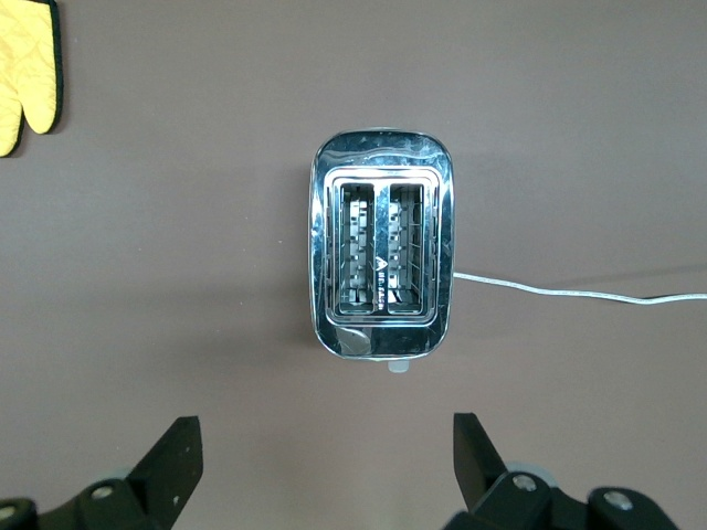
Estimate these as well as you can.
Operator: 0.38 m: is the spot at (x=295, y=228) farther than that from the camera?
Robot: Yes.
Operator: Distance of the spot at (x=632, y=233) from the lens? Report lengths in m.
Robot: 0.631
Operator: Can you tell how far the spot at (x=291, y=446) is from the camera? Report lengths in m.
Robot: 0.670
